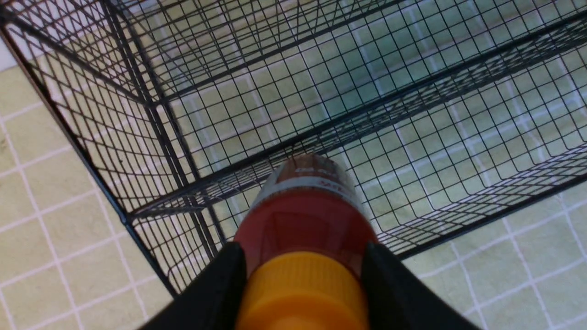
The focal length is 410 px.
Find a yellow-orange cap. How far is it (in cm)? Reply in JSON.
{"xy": [304, 294], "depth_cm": 8.6}
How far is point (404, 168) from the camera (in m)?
0.33
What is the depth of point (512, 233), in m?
0.33
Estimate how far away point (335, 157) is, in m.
0.33
